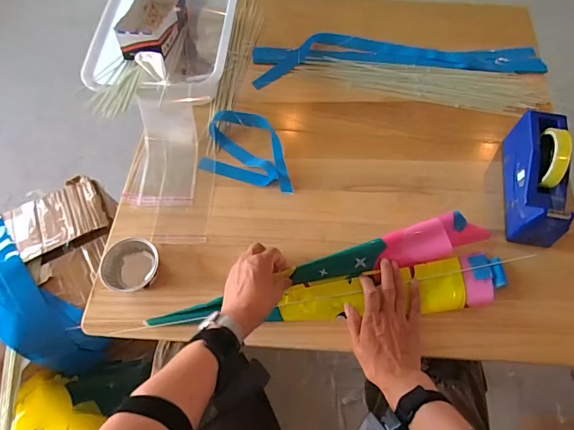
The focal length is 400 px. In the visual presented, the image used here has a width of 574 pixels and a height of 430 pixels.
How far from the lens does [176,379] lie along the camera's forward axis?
40.3 cm

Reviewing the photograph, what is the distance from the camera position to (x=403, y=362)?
53.1cm

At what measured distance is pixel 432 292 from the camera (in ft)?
2.001

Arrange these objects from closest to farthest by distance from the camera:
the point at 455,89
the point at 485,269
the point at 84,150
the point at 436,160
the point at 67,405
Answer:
the point at 485,269, the point at 436,160, the point at 455,89, the point at 67,405, the point at 84,150

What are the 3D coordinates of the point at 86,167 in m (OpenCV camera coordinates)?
(-0.663, -0.160, 1.411)

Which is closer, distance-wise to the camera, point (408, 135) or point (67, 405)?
point (408, 135)

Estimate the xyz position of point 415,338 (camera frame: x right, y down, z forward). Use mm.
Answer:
(183, 175, 558)

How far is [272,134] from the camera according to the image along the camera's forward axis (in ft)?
2.399

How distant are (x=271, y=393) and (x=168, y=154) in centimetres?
66.0

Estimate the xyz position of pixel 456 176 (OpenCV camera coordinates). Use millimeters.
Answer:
(296, -68, 682)

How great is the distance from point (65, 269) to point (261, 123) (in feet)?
1.686

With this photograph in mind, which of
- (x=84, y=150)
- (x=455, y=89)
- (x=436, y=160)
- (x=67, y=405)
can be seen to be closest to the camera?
(x=436, y=160)

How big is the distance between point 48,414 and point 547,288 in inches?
37.49

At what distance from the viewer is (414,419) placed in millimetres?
447

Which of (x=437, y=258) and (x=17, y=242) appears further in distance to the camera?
(x=17, y=242)

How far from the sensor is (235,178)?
0.719 m

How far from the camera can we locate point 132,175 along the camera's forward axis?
74.2 cm

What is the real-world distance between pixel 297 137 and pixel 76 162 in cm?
99.2

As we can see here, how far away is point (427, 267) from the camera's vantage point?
0.625 meters

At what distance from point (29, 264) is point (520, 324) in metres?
0.930

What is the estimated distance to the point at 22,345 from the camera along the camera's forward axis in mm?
812

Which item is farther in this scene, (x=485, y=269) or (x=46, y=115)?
(x=46, y=115)

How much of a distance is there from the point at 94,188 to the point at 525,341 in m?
0.930
